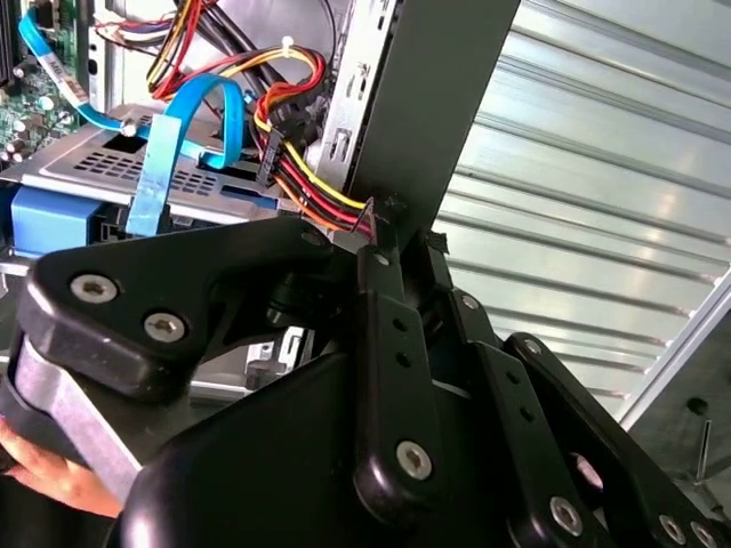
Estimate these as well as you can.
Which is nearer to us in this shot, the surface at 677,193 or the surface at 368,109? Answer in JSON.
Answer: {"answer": "surface at 368,109"}
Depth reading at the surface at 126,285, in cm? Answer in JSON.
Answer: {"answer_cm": 7.3}
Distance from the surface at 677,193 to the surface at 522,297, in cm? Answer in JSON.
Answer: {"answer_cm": 16.0}
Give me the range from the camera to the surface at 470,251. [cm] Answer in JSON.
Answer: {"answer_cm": 39.9}
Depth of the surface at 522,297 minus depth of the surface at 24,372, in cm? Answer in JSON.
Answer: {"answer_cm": 36.1}
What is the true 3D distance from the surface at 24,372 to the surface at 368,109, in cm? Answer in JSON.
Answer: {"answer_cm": 12.8}
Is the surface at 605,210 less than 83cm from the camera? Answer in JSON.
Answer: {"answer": true}
